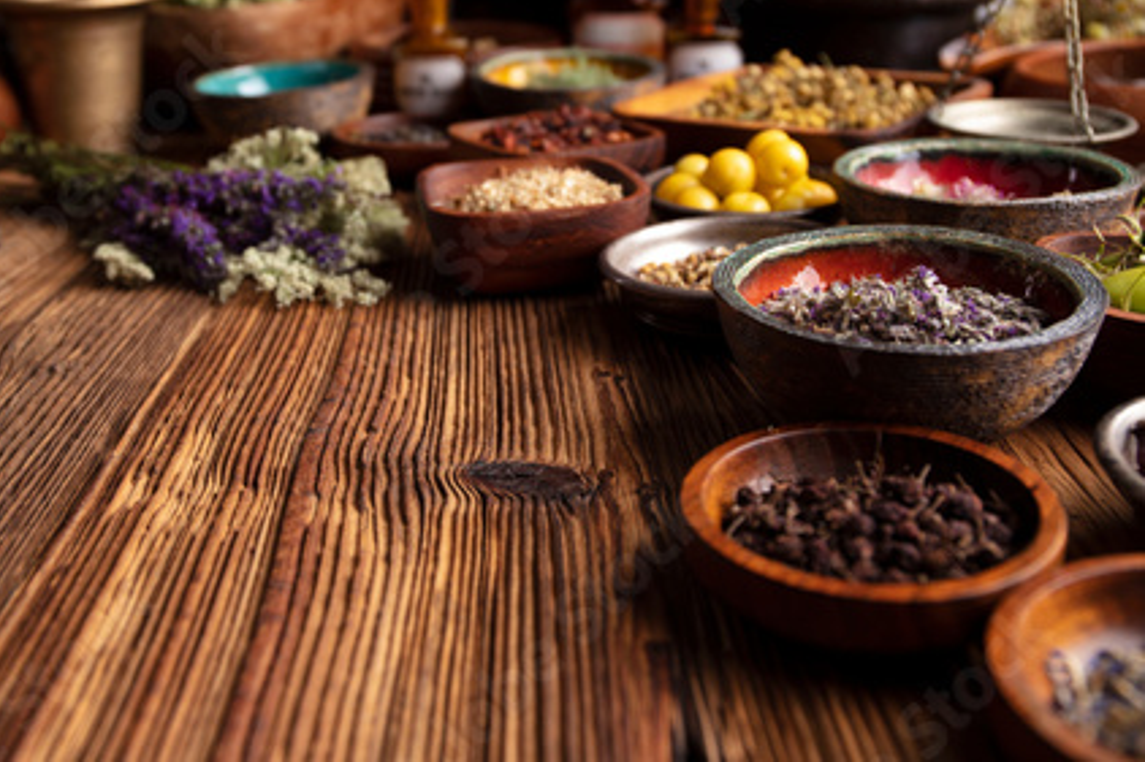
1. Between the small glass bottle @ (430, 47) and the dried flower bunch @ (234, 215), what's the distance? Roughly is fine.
31 centimeters
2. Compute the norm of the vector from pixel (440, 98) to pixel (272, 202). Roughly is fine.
28 centimeters
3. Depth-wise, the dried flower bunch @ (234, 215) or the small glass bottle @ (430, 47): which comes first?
the dried flower bunch
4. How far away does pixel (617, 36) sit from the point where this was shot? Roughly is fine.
129 centimeters
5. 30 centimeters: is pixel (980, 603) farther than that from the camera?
yes
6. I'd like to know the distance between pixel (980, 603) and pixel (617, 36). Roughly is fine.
77 centimeters
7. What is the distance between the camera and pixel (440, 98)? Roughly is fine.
123 centimeters
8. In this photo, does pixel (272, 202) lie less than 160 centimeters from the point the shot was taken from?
yes
